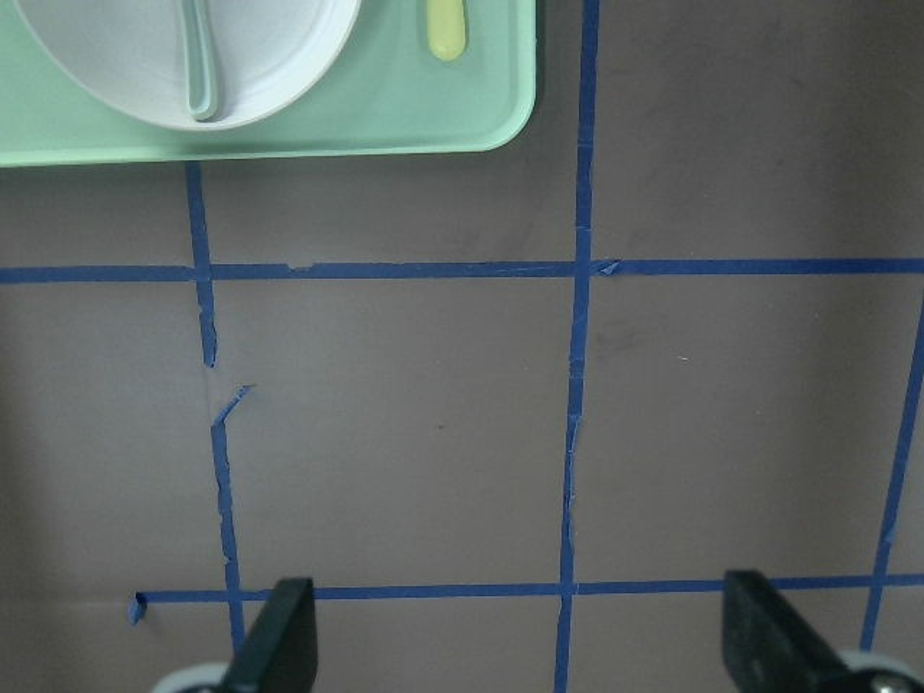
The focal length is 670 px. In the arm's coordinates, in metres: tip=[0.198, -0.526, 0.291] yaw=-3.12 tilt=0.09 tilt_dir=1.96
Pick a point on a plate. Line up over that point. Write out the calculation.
Plate: at (87, 44)
Going straight down, the gripper lands at: (471, 352)
Error right in the picture ≈ -0.220 m
Error up in the picture ≈ 0.193 m
Picture right, in the arm's axes = (cos(yaw), sin(yaw)) = (cos(-3.12), sin(-3.12)) = (-1.000, -0.022)
Picture up, in the arm's axes = (-sin(yaw), cos(yaw)) = (0.022, -1.000)
Move = error right · picture right + error up · picture up = -0.220 · (-1.000, -0.022) + 0.193 · (0.022, -1.000) = (0.224, -0.188) m
New position = tip + move = (0.198, -0.526) + (0.224, -0.188) = (0.422, -0.714) m
Length of the move = √(0.224² + (-0.188)²) = 0.292 m
Lined up before moving (within 0.02 m)? 0.292 ≥ 0.02, so no
